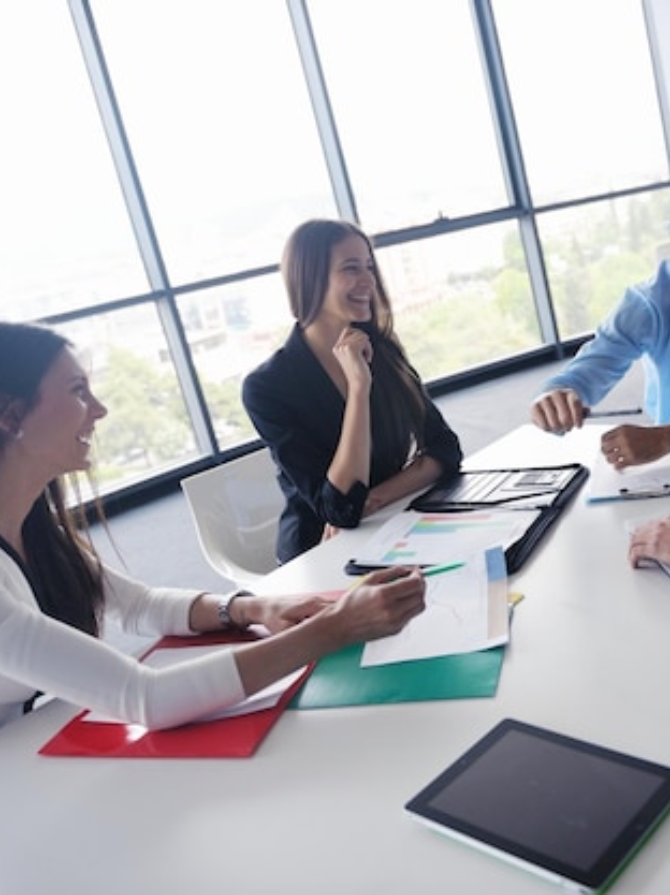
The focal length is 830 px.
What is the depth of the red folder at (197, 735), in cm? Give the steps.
Endpoints: (39, 752), (313, 665)
Actual span ≈ 39.7 cm
Apparent span = √((313 - 39)² + (752 - 665)²) = 287 px
Distance from the camera = focal length × actual span / apparent span = 830 × 39.7 / 287 = 114.8 cm
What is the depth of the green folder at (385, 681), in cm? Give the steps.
Endpoints: (305, 681), (502, 668)
Actual span ≈ 27.8 cm
Apparent span = √((502 - 305)² + (681 - 668)²) = 197 px
Distance from the camera = focal length × actual span / apparent span = 830 × 27.8 / 197 = 117.1 cm
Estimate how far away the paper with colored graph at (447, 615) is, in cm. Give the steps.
Endpoints: (363, 646), (510, 623)
Actual span ≈ 23.1 cm
Apparent span = √((510 - 363)² + (646 - 623)²) = 149 px
Distance from the camera = focal length × actual span / apparent span = 830 × 23.1 / 149 = 128.7 cm
